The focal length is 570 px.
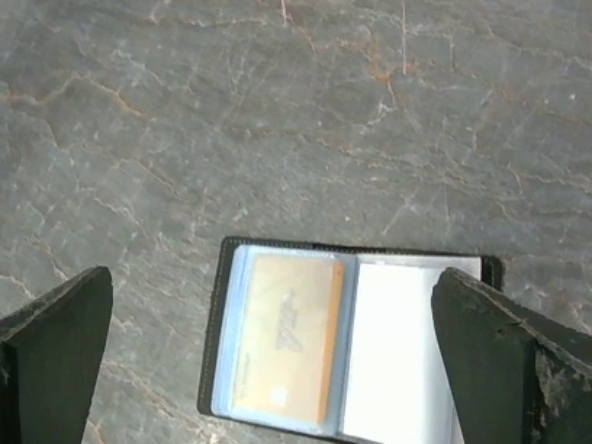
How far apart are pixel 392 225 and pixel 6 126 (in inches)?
12.46

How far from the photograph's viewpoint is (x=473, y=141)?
31.2 cm

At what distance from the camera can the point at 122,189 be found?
15.16 inches

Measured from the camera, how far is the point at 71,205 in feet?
1.302

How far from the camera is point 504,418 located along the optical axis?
10.6 centimetres

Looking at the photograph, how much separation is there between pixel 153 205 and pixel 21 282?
0.383ft

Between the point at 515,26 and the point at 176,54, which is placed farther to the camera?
the point at 176,54

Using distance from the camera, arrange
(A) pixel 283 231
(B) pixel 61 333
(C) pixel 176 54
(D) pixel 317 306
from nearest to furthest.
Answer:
(B) pixel 61 333 < (D) pixel 317 306 < (A) pixel 283 231 < (C) pixel 176 54

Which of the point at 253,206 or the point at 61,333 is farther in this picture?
the point at 253,206

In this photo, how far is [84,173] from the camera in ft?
1.311

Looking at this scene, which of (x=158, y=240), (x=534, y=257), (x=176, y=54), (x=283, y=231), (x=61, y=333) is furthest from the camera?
(x=176, y=54)

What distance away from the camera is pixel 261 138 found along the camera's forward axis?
0.357 meters

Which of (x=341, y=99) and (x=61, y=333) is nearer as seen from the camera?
(x=61, y=333)

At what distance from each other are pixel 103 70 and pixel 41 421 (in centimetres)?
36.0

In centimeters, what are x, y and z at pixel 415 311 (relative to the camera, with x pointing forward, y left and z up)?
(28.9, -6.0, -4.5)

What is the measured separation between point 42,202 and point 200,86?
5.71 inches

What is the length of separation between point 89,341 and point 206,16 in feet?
1.038

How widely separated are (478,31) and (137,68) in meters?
0.233

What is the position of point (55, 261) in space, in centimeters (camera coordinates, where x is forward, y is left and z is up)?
(39.0, 16.7, -2.8)

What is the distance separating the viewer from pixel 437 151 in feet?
1.042

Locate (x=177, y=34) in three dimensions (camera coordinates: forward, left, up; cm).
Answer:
(40.1, 8.5, 13.4)

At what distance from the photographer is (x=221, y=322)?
13.03 inches

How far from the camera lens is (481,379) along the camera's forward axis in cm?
11.8
